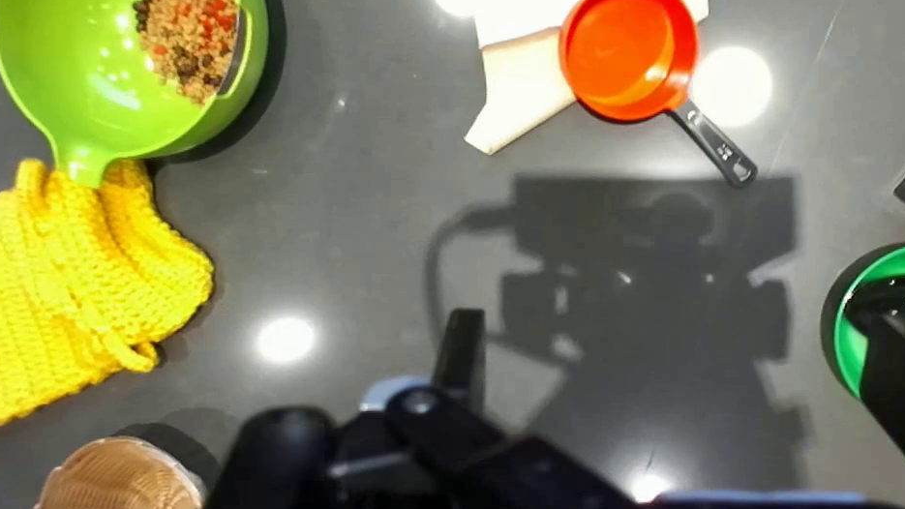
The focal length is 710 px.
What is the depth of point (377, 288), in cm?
55.4
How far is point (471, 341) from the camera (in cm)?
14.0
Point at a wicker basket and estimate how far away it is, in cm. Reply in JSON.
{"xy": [121, 487], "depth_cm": 57.0}
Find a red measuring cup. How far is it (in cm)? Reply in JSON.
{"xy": [627, 52], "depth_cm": 49.7}
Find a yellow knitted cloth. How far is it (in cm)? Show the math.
Pixel: (71, 284)
Edges: (17, 171), (94, 382)
Span in pixels = √((94 − 17)² + (382 − 171)²) = 225 px
Physical span ≈ 17.3 cm
Depth = focal length × physical span ÷ span in pixels = 710 × 17.3 ÷ 225 = 54.6 cm
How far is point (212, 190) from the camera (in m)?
0.573
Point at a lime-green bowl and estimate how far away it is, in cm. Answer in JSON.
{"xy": [71, 43], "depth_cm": 53.7}
